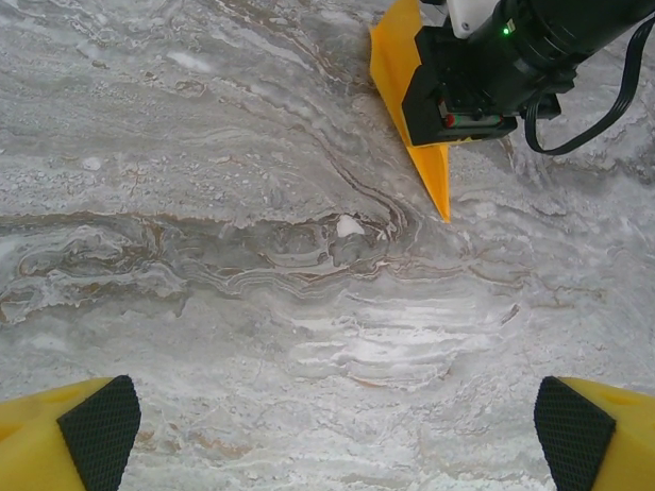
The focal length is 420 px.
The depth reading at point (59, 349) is 9.0 inches.
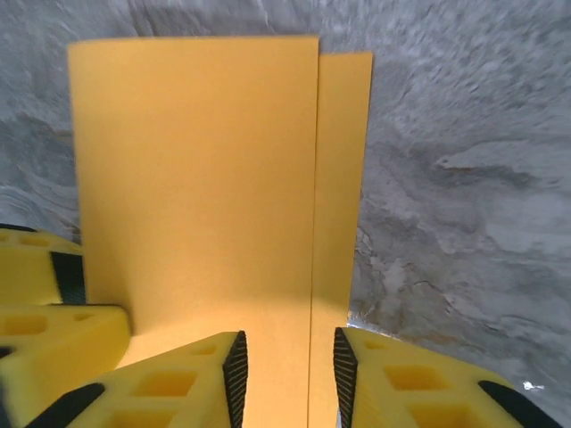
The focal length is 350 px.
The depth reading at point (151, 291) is 4.7 inches.
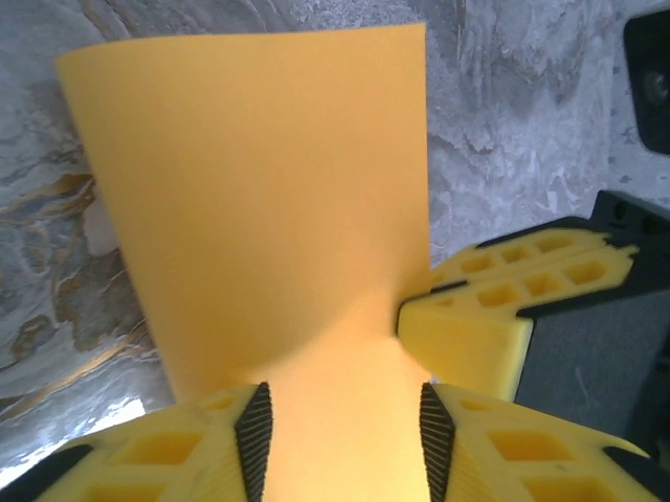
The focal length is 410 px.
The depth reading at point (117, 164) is 3.5 inches.
